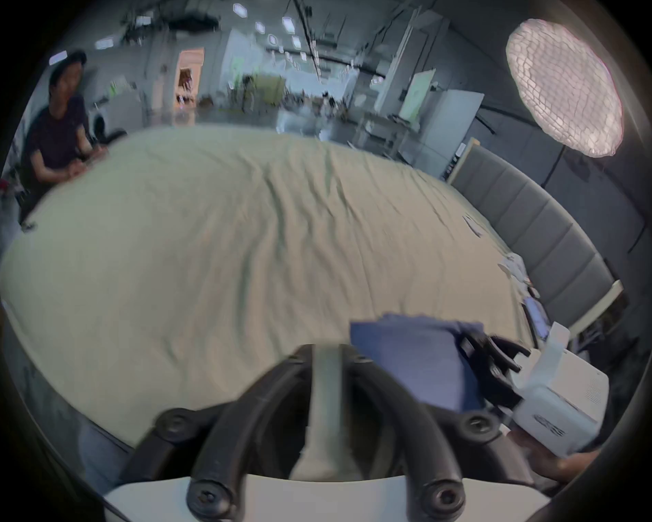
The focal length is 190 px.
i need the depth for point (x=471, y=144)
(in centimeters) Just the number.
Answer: 87.3
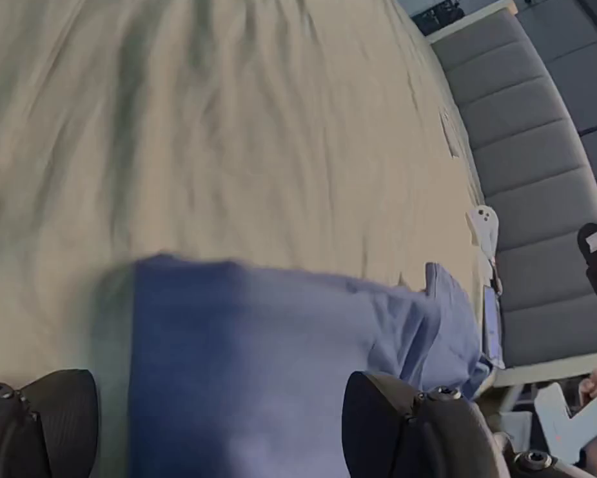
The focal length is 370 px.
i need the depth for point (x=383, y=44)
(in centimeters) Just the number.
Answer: 58.9
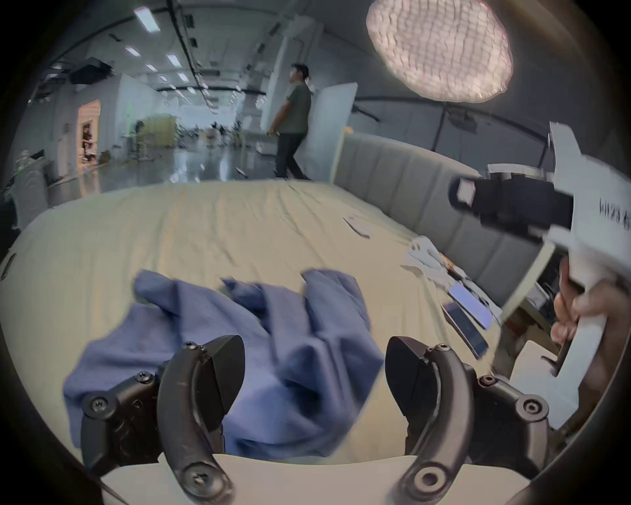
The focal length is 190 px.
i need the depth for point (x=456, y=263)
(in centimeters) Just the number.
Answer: 58.0
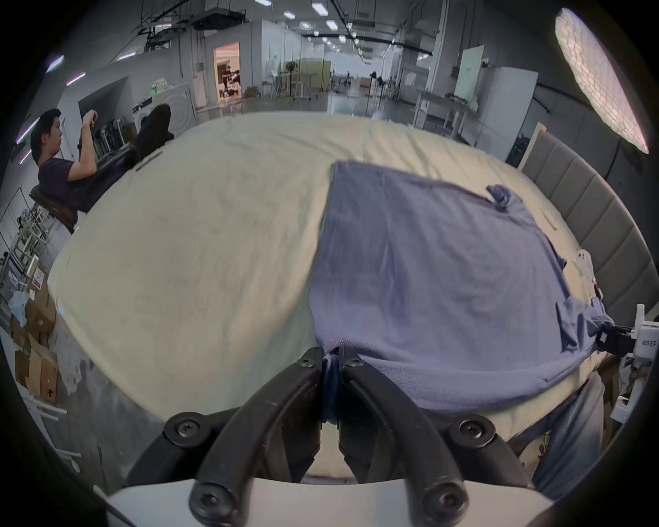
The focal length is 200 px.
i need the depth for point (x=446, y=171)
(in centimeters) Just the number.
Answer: 45.2
